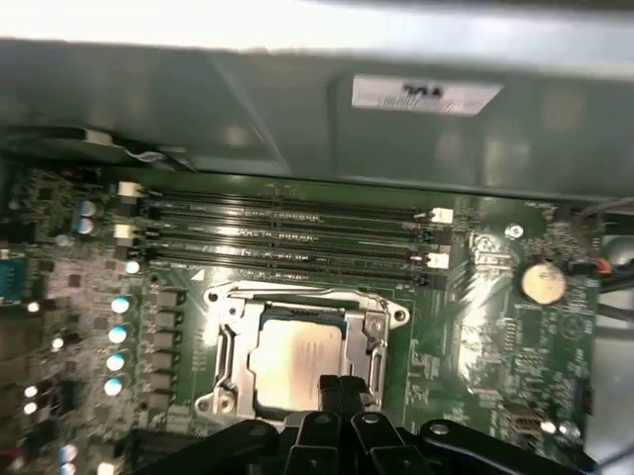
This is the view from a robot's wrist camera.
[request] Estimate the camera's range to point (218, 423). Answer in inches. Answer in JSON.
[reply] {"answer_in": 7.9}
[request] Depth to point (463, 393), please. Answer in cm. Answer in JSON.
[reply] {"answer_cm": 19.6}
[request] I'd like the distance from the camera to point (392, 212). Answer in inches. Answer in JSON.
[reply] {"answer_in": 7.7}
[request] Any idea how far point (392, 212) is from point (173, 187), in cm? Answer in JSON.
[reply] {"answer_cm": 11.3}
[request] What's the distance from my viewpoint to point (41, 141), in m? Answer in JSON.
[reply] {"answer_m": 0.157}
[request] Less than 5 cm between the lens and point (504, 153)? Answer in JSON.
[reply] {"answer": false}
